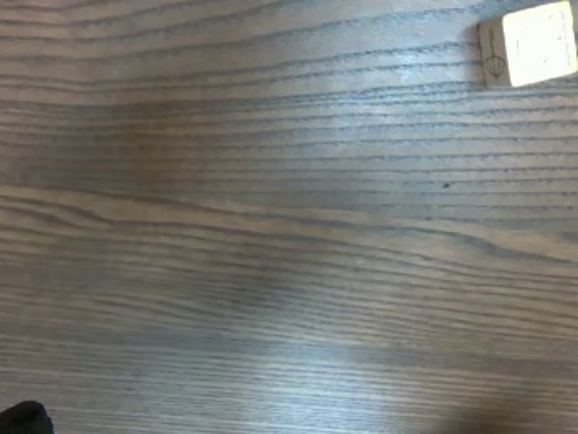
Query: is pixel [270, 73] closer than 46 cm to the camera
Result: Yep.
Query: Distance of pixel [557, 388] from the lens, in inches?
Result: 11.5 in.
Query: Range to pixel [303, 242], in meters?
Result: 0.274 m.
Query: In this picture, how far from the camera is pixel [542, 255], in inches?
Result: 10.8 in.
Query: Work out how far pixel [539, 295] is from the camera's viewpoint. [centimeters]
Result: 27.9 cm.
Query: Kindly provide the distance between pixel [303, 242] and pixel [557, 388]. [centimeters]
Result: 16.9 cm.
